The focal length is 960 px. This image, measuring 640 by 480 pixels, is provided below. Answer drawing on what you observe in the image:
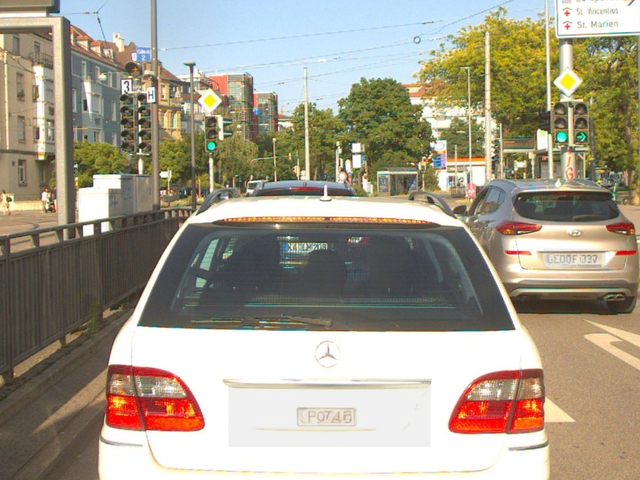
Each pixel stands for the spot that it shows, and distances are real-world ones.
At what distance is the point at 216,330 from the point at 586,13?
1705 centimetres

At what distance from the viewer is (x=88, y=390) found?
22.3 ft

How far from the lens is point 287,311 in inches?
132

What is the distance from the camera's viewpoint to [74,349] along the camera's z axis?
25.7 feet

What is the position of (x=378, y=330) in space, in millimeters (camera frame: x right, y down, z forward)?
(199, 292, 3287)

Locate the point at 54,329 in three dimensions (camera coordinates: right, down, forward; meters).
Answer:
(-2.05, 0.66, 7.45)

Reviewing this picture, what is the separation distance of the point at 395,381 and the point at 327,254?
0.51 m

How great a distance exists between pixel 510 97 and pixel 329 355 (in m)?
69.2

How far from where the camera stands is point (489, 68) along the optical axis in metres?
66.1

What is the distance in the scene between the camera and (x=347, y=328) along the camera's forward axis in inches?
129

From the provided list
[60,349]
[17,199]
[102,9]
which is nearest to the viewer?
[60,349]

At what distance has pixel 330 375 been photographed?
10.8 feet

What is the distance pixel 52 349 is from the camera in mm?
7650

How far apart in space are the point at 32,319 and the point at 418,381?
4.33m

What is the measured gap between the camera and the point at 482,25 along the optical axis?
71877 mm

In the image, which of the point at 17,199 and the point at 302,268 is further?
the point at 17,199

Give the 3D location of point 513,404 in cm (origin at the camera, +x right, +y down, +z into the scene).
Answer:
(70, 57, 350)

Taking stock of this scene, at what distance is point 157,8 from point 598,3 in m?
9.38

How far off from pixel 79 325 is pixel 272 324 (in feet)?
17.3

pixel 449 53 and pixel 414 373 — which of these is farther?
pixel 449 53

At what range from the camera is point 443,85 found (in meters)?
69.5

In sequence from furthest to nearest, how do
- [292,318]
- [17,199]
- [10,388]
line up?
[17,199] → [10,388] → [292,318]
